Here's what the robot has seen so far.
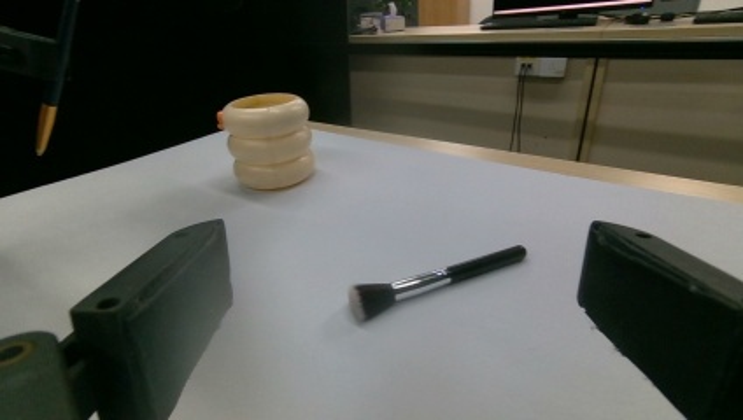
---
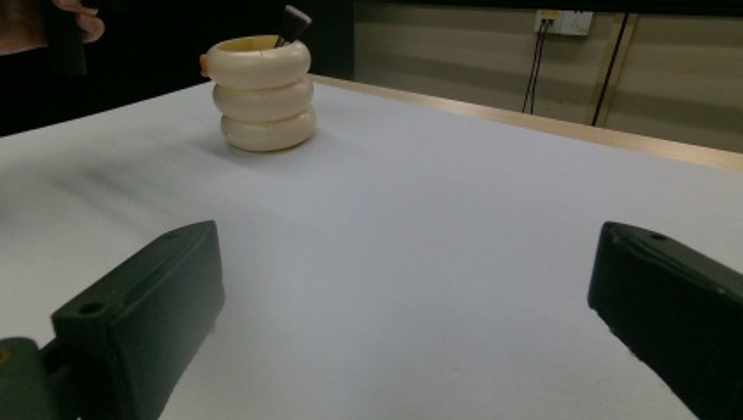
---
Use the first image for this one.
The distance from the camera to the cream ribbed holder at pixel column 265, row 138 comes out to 0.427 m.
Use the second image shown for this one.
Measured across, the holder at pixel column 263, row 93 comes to 0.098 m.
